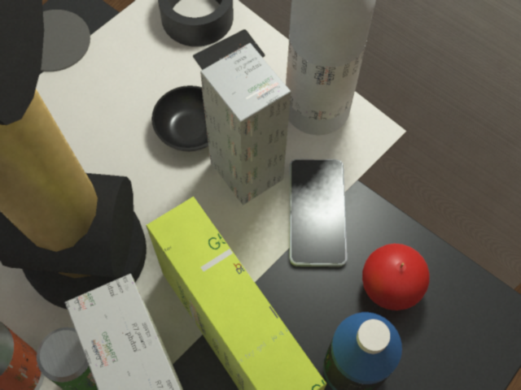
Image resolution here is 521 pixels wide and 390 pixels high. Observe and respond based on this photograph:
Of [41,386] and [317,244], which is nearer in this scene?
[41,386]

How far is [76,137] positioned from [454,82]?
0.641m

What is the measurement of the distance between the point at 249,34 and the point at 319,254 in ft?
1.109

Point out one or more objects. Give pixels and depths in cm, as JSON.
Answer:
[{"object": "can", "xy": [65, 361], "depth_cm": 70.7}, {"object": "phone", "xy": [317, 213], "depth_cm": 91.0}]

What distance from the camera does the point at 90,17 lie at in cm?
104.0

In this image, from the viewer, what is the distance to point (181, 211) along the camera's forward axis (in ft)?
2.457

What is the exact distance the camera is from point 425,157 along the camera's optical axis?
4.858 ft

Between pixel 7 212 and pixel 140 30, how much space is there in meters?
0.455

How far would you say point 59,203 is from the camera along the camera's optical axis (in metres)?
0.657

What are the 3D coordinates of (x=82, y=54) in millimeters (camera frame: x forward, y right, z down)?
(1008, -242, -191)

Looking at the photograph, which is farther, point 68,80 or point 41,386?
point 68,80

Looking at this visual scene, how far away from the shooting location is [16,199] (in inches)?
24.16

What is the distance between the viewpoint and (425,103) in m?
1.345

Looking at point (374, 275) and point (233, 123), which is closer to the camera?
point (233, 123)

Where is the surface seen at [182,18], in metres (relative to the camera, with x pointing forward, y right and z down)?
(0.981, -0.103, -0.234)

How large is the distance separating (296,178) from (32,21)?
1.645 feet

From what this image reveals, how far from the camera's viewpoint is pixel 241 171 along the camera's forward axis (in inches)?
32.97

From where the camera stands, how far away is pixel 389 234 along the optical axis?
90.9 cm
